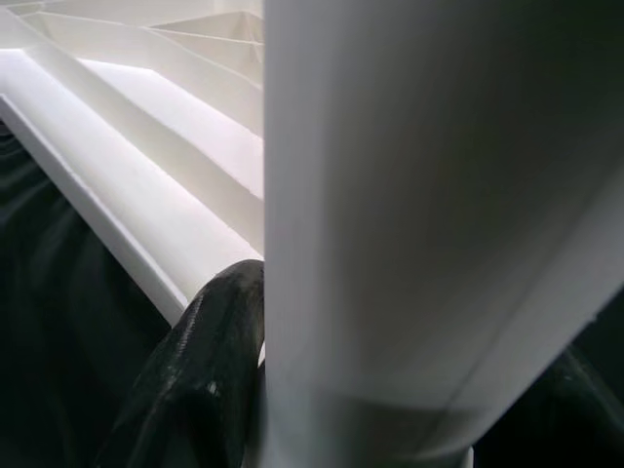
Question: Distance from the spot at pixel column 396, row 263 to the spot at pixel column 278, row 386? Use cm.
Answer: 3 cm

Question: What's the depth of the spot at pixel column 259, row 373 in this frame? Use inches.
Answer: 3 in

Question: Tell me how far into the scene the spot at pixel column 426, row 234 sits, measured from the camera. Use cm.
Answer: 5 cm

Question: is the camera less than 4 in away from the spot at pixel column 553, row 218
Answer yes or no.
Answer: yes

